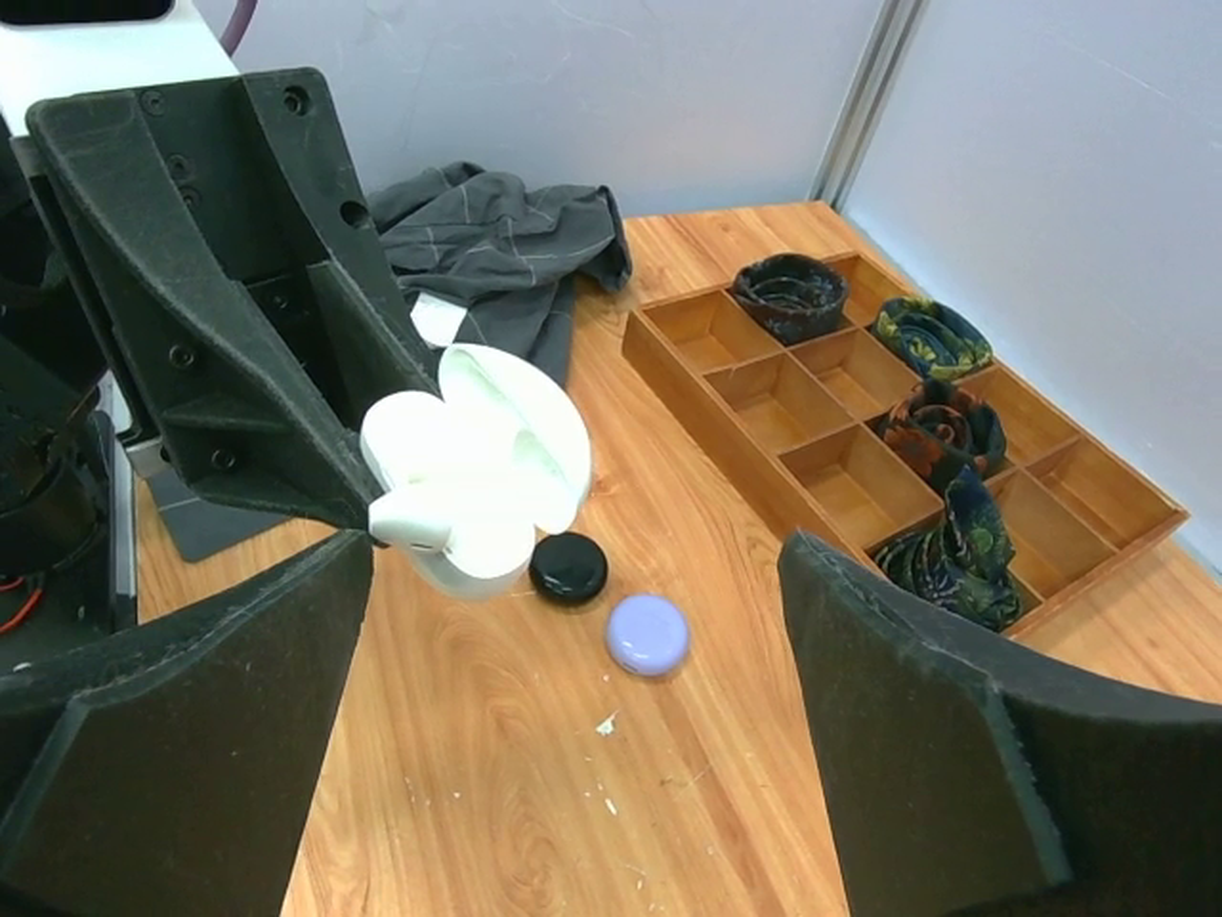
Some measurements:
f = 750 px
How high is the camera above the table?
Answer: about 15.7 inches
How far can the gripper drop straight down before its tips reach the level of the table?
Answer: about 10.9 inches
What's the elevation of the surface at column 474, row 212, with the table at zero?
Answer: about 2.7 inches
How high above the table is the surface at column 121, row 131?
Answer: about 12.1 inches
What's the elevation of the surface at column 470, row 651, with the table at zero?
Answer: about 0.0 inches
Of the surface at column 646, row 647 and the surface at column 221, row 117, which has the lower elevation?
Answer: the surface at column 646, row 647
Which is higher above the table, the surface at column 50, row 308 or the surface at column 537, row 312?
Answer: the surface at column 50, row 308
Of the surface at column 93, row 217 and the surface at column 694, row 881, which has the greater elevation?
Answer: the surface at column 93, row 217
